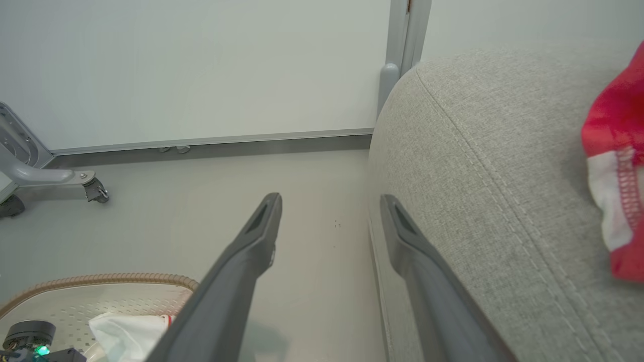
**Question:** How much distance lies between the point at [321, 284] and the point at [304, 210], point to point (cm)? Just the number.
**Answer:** 17.0

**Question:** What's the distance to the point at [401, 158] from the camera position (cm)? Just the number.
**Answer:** 23.2

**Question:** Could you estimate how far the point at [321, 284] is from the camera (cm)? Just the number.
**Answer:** 42.7

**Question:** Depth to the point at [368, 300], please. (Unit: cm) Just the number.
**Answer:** 40.3

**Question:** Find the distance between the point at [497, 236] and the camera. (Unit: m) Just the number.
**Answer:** 0.128

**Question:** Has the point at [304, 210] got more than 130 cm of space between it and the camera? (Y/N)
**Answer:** N

